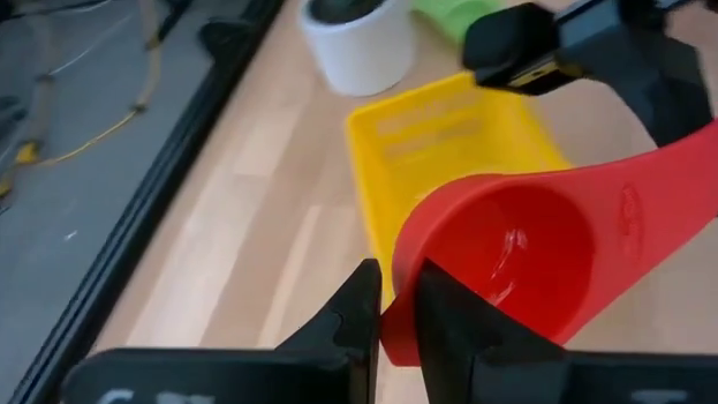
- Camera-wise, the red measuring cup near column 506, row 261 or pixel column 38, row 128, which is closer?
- the red measuring cup near column 506, row 261
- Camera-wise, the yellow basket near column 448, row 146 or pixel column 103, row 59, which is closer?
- the yellow basket near column 448, row 146
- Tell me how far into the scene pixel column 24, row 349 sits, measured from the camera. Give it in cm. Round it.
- 144 centimetres
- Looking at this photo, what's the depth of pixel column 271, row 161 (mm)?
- 352 millimetres
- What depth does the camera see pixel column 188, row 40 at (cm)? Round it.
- 238 centimetres
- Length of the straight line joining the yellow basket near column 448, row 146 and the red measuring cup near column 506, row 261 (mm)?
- 183 millimetres
